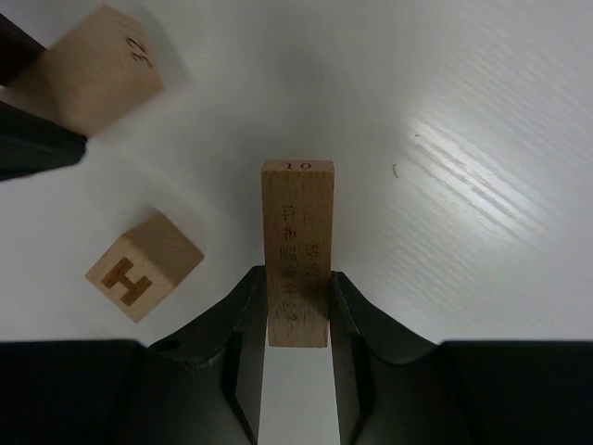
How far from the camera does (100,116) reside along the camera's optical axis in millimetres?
117

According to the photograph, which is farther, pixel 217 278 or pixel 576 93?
pixel 217 278

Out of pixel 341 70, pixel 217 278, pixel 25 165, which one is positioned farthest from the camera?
pixel 217 278

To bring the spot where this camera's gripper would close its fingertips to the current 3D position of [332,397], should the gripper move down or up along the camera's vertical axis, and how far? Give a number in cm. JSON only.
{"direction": "down", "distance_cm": 6.7}

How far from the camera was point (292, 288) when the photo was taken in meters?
0.139

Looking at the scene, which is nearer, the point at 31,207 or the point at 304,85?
the point at 304,85

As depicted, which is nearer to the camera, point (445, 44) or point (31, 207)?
point (445, 44)

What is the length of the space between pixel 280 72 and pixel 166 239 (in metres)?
0.085

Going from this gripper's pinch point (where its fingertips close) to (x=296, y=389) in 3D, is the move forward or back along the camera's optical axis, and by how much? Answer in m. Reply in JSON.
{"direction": "forward", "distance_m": 0.041}

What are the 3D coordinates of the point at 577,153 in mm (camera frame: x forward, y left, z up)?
(132, -101, 27)

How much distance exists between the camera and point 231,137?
0.151m

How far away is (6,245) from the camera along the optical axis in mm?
187

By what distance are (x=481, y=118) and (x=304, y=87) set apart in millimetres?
67

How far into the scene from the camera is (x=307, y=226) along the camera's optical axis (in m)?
0.128

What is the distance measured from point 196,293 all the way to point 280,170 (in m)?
0.090

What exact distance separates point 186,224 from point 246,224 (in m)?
0.028

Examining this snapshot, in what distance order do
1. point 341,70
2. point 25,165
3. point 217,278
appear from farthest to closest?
point 217,278
point 341,70
point 25,165

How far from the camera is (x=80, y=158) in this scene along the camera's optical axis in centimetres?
12.7

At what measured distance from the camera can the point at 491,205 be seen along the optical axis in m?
0.143

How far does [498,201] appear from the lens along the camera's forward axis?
0.142 metres

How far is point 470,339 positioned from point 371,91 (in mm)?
117

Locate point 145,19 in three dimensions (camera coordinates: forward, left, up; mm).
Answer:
(140, 61, 81)

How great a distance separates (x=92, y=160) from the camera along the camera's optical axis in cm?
16.4

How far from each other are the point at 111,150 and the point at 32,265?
0.084m

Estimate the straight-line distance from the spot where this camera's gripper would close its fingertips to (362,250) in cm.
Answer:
3.2

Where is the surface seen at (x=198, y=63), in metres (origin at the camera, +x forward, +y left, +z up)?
(0.143, 0.041, 0.064)

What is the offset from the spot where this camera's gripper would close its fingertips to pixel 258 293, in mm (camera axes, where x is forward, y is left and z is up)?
(-31, 12, 0)
